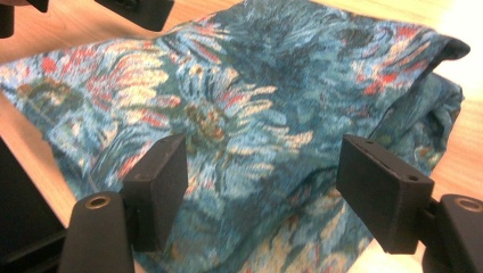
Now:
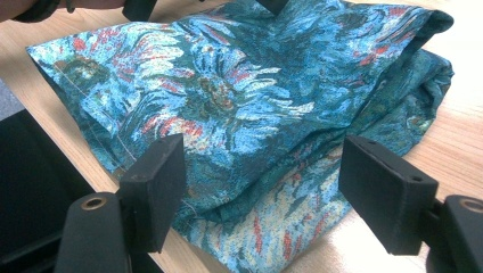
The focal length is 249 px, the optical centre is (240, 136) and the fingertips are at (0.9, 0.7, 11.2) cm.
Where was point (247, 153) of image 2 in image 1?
[239, 198]
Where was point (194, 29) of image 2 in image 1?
[181, 46]
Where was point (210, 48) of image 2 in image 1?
[198, 69]
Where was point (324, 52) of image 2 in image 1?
[325, 74]
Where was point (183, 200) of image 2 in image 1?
[166, 265]
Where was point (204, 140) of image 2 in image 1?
[191, 181]
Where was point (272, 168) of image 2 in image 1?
[267, 218]
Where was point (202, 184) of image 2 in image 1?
[187, 241]
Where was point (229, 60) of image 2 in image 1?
[220, 82]
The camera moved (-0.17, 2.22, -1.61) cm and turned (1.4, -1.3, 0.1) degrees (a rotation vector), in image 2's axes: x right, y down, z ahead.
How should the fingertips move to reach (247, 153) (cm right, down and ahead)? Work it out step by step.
Match in image 1: (239, 198)
Lens distortion: small
Without the rotation = (239, 198) rotated by (-1.4, 1.3, -0.1) degrees = (245, 205)
Disparity in y = 205 - 153 = 52 px
Pixels from centre = 205 - 136 = 69 px
Depth = (focal length * move down - pixels from centre * move ahead) / disparity = (249 * 2.22 - 69 * (-1.61)) / 52 = (552.78 - (-111.09)) / 52 = 663.87 / 52 = 12.8 cm
Right of the camera = (x - centre x) * depth / focal length = (247 - 240) * 12.8 / 249 = 0.4 cm
Down from the camera = (y - centre y) * depth / focal length = (153 - 136) * 12.8 / 249 = 0.9 cm
From the fingertips = (right, down, depth) - fingertips = (0.4, 0.9, 12.8) - (0.9, 0.7, 11.2) = (-0.5, 0.2, 1.6) cm
Would closing now pinch that exact spot? maybe
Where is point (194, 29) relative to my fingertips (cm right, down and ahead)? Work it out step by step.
Match in image 1: (181, 46)
Lens distortion: small
Without the rotation = (181, 46) rotated by (-1.4, 1.3, -0.1) degrees = (187, 53)
Disparity in y = 53 - 29 = 24 px
Pixels from centre = 53 - 136 = -83 px
Depth = (focal length * move down - pixels from centre * move ahead) / disparity = (249 * 2.22 - (-83) * (-1.61)) / 24 = (552.78 - 133.63) / 24 = 419.15 / 24 = 17.5 cm
Right of the camera = (x - centre x) * depth / focal length = (194 - 240) * 17.5 / 249 = -3.2 cm
Down from the camera = (y - centre y) * depth / focal length = (29 - 136) * 17.5 / 249 = -7.5 cm
From the fingertips = (right, down, depth) - fingertips = (-3.2, -7.5, 17.5) - (0.9, 0.7, 11.2) = (-4.1, -8.2, 6.3) cm
Would closing now pinch that exact spot? no
